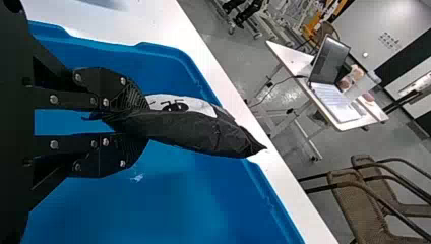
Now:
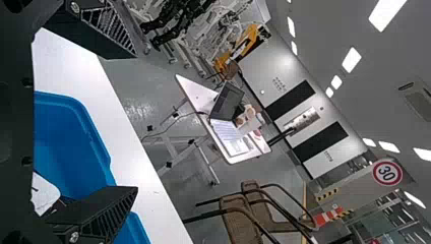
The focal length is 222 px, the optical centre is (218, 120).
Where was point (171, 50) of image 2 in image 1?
[254, 25]
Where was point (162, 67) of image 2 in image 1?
[247, 44]
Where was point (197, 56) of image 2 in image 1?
[282, 26]
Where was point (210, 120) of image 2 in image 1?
[311, 84]
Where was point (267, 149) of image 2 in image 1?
[384, 117]
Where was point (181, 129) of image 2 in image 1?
[275, 103]
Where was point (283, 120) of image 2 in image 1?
[398, 85]
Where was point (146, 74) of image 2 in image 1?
[234, 53]
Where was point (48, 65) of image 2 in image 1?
[154, 34]
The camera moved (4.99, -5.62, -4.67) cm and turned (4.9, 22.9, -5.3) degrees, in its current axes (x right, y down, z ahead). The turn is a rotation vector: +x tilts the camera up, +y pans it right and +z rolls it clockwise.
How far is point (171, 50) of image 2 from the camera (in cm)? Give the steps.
Match in image 1: (254, 25)
Lens distortion: small
Corrected for the turn = (254, 25) rotated by (-4.9, -22.9, 5.3) degrees = (172, 46)
Shift in y = 46 - 50 = -4 px, too small to triangulate
Estimated depth ~ 393.4 cm
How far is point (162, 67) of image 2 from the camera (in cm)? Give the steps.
Match in image 1: (247, 44)
Lens distortion: small
Corrected for the turn = (247, 44) rotated by (-4.9, -22.9, 5.3) degrees = (163, 62)
Shift in y = 62 - 67 = -5 px, too small to triangulate
Estimated depth ~ 323.2 cm
